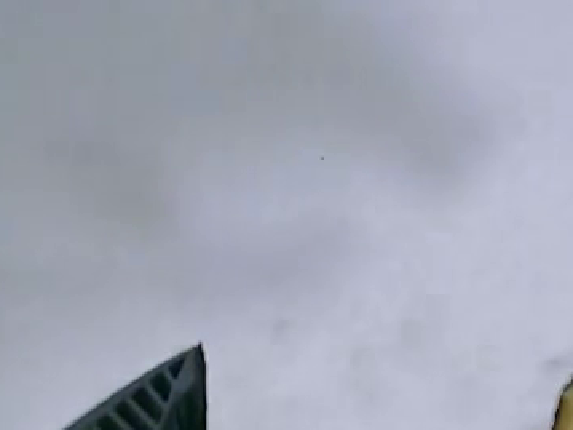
> Estimate the distance between the camera and the spot at (337,234).
1. 152 mm
2. 230 mm
1. 152 mm
> From this vantage point, how far off is the spot at (460,31)?
1. 326 mm
2. 152 mm
2. 152 mm
> If I'm looking through this camera, how far away is the spot at (268,218)?
1. 63 mm
2. 41 mm
3. 149 mm
4. 97 mm
3. 149 mm
> how far apart the spot at (460,31) and the spot at (452,413)
1. 47 mm
2. 82 mm
2. 82 mm
> Determine the distance from the spot at (337,234) to the spot at (268,218).
15 mm.
